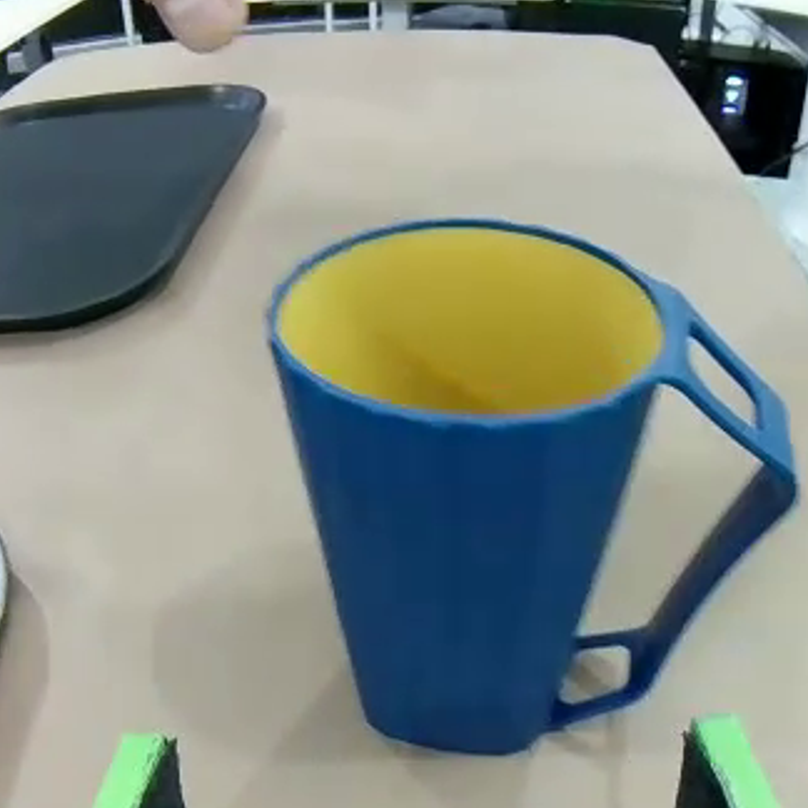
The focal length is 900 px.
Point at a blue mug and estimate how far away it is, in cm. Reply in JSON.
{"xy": [472, 370], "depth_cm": 21.4}
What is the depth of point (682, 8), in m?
1.573
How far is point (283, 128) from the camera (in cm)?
58.0
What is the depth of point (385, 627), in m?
0.199
